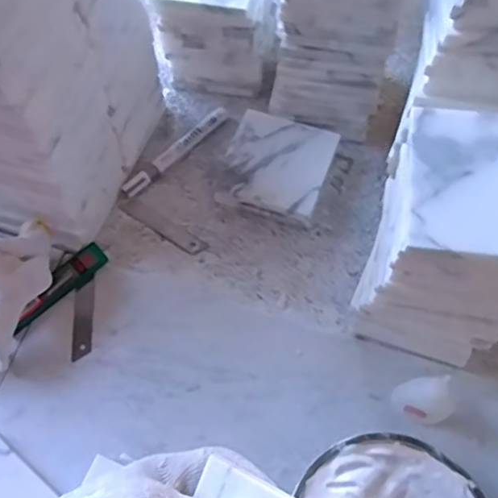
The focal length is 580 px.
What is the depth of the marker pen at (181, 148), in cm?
61.9
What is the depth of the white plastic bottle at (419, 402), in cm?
47.3
